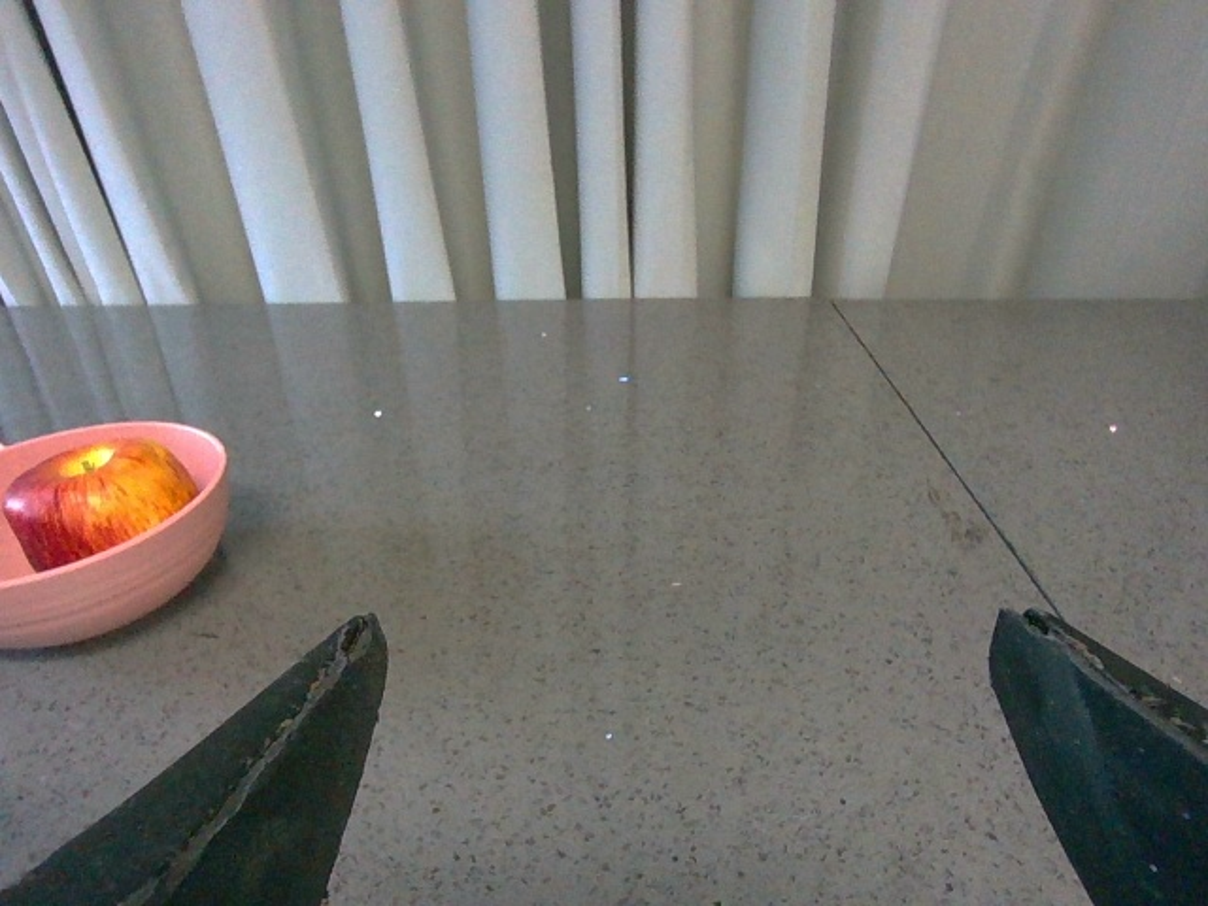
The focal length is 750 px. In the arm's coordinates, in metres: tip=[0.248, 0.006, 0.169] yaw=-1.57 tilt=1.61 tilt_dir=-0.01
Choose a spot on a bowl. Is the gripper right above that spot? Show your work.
Bowl: at (104, 578)
Going straight down, the gripper lands: below the picture
Gap right in the picture ≈ -0.205 m
Gap up in the picture ≈ 0.156 m
Picture right, in the arm's axes = (cos(yaw), sin(yaw)) = (cos(-1.57), sin(-1.57)) = (0.001, -1.000)
Picture up, in the arm's axes = (-sin(yaw), cos(yaw)) = (1.000, 0.001)
Move = gap right · picture right + gap up · picture up = -0.205 · (0.001, -1.000) + 0.156 · (1.000, 0.001) = (0.156, 0.205) m
Target = tip + move = (0.248, 0.006) + (0.156, 0.205) = (0.404, 0.211) m
Distance to move = √(0.156² + 0.205²) = 0.258 m
Lined up (within 0.02 m)? 0.258 ≥ 0.02, so no
